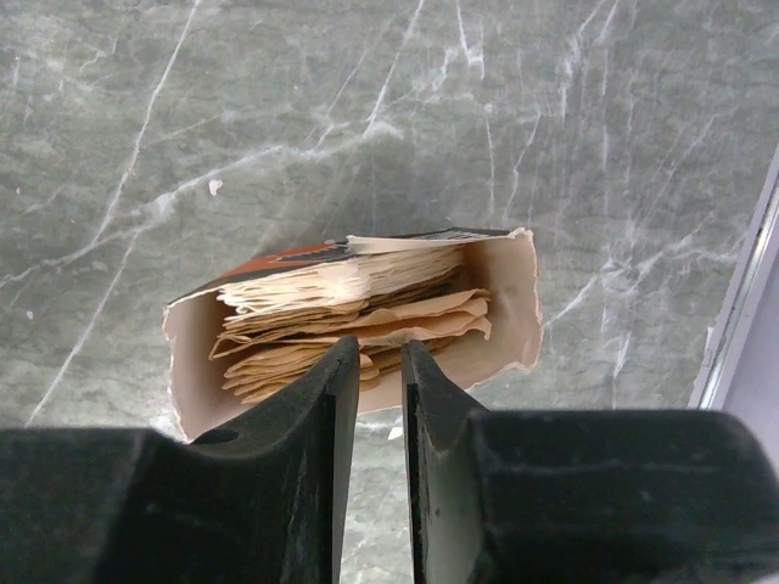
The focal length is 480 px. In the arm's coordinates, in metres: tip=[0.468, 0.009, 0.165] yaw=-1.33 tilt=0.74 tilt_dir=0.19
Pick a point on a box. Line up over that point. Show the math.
Box: pixel (502, 267)
Where the gripper would land: (386, 313)
Gap right in the picture ≈ 0.049 m
Gap up in the picture ≈ 0.019 m
Picture right, in the arm's axes = (cos(yaw), sin(yaw)) = (cos(-1.33), sin(-1.33)) = (0.238, -0.971)
Picture up, in the arm's axes = (-sin(yaw), cos(yaw)) = (0.971, 0.238)
Move = gap right * picture right + gap up * picture up = 0.049 * (0.238, -0.971) + 0.019 * (0.971, 0.238) = (0.030, -0.043) m
New position = tip + move = (0.468, 0.009) + (0.030, -0.043) = (0.498, -0.034) m
Distance to move = sqrt(0.030^2 + (-0.043)^2) = 0.052 m
Lined up already (within 0.02 m)? 0.052 >= 0.02, so no
